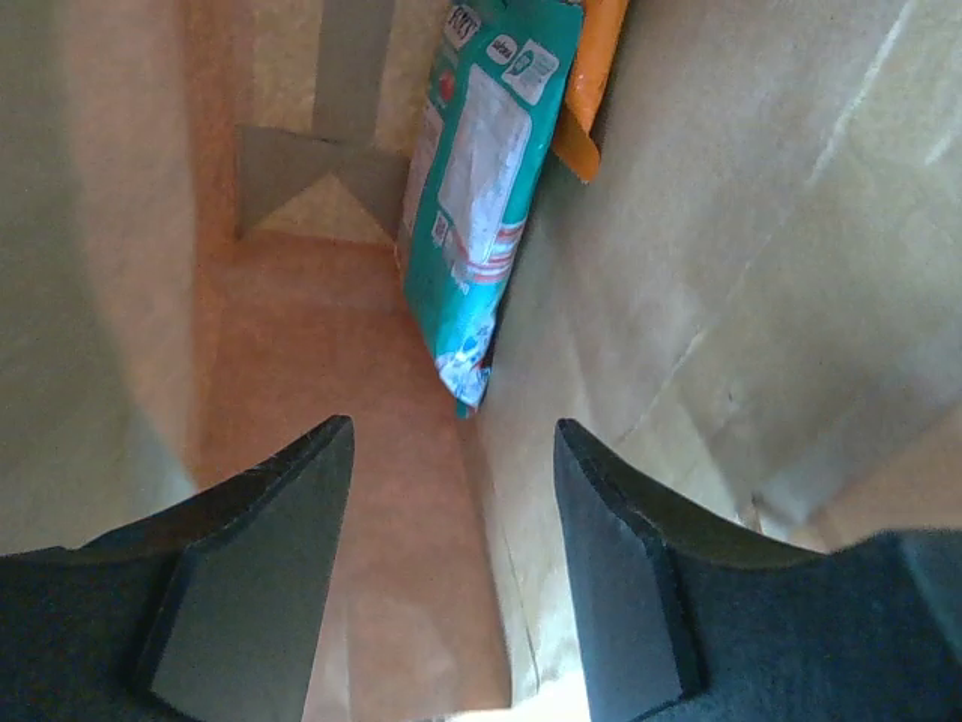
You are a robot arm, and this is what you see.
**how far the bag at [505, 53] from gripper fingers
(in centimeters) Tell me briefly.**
Estimated at 14.4 centimeters.

